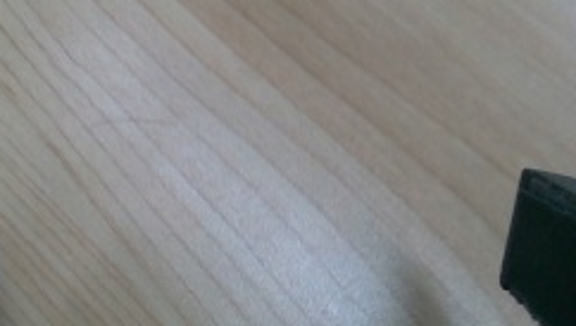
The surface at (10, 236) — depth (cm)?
11.0 centimetres
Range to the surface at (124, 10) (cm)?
14.2 centimetres
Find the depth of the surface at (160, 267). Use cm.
11.2 centimetres
